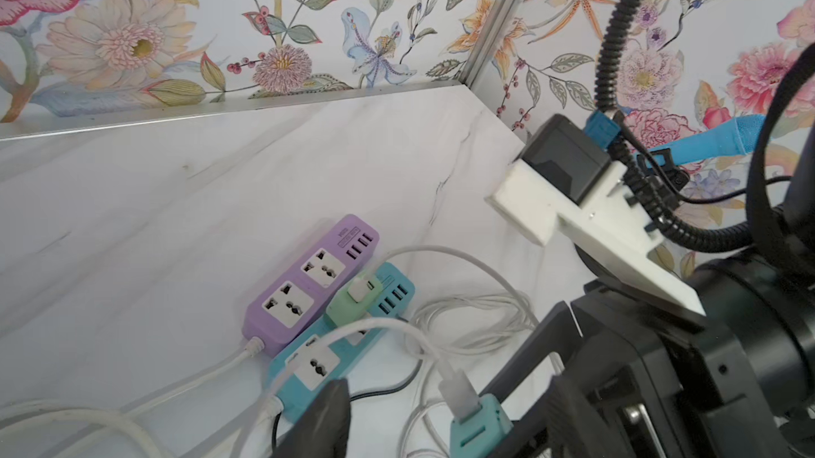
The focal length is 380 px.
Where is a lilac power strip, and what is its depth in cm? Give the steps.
Location: (292, 301)
Endpoints: (257, 336), (370, 227)
Size in the image = √((370 - 257)² + (336 - 227)²) = 157 px
Physical size ≈ 15.7 cm
Depth = focal length · physical size / size in the image = 380 · 15.7 / 157 = 38.0 cm
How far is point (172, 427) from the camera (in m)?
0.281
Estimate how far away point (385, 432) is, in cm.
33.9
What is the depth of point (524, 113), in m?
0.885
